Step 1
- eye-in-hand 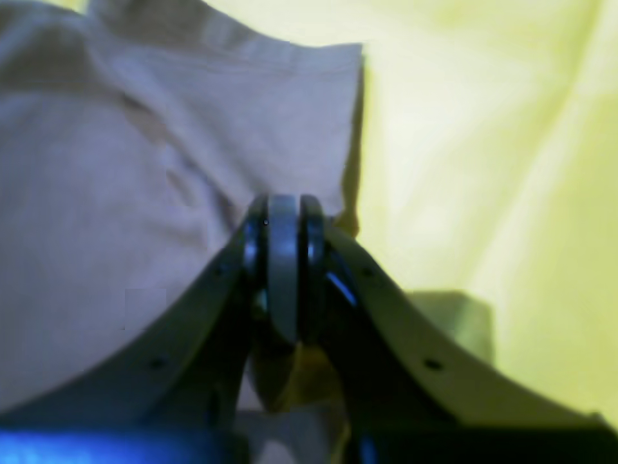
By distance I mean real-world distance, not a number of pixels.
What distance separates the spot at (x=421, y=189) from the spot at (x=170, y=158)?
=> around 4.4 inches
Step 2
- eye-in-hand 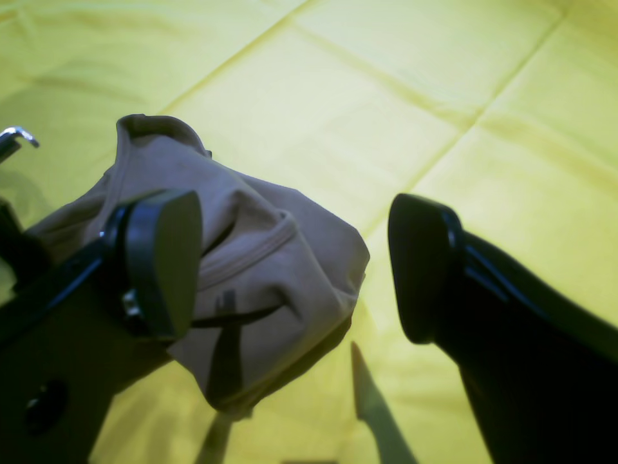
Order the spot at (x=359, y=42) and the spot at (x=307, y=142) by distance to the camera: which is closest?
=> the spot at (x=307, y=142)
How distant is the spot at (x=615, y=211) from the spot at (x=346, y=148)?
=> around 9.6 inches
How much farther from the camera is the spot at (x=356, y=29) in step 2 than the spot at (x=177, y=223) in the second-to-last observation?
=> 10.2 inches
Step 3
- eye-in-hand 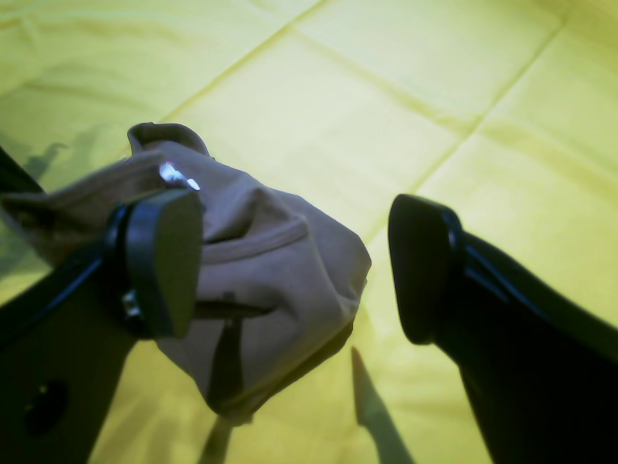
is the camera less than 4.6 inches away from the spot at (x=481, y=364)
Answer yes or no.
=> yes
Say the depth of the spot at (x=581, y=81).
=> around 15.8 inches
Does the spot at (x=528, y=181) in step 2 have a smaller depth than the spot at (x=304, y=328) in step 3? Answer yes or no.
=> no
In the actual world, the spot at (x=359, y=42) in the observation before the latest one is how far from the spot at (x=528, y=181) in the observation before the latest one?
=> around 9.0 inches
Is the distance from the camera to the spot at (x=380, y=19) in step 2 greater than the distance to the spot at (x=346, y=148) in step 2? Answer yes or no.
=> yes
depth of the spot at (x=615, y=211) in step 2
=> around 12.7 inches
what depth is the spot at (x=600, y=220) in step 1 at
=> around 6.1 inches
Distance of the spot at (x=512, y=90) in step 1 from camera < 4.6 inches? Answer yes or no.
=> no
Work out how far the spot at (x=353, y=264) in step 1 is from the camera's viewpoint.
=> around 3.4 inches
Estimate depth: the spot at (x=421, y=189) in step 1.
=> around 6.4 inches
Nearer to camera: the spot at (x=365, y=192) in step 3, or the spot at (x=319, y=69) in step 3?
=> the spot at (x=365, y=192) in step 3
